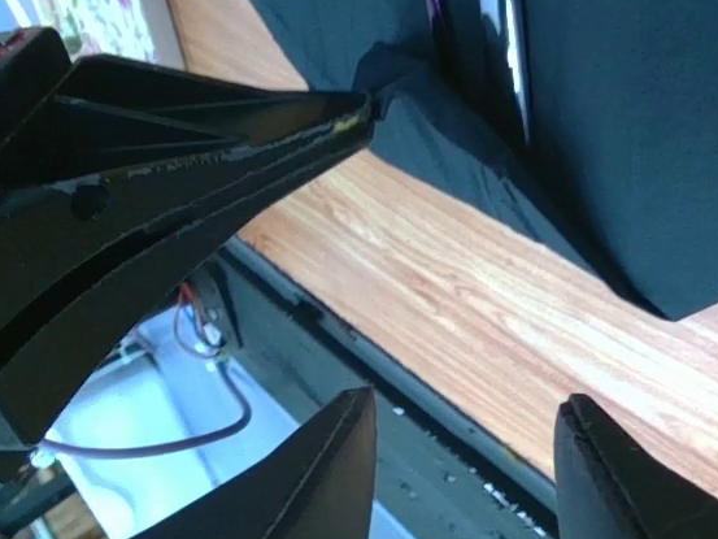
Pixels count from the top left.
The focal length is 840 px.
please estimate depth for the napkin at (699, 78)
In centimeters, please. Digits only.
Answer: 17.7
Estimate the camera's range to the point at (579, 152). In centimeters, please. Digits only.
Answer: 22.2
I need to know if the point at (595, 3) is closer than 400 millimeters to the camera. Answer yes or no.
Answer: yes
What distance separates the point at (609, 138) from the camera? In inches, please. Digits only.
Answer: 8.3
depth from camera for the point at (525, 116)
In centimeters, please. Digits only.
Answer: 23.2
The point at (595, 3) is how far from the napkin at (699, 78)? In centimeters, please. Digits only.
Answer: 3.2
